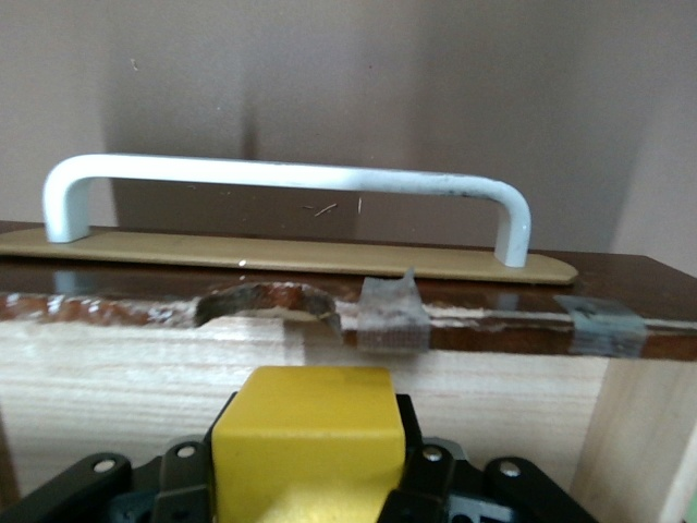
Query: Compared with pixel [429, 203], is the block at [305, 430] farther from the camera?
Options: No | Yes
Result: No
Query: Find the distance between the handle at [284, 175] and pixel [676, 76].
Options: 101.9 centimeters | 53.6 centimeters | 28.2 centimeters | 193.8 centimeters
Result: 28.2 centimeters
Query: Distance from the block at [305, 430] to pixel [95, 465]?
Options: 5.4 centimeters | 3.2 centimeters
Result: 5.4 centimeters
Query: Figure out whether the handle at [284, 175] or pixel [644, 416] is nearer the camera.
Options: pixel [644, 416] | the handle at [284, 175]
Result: the handle at [284, 175]
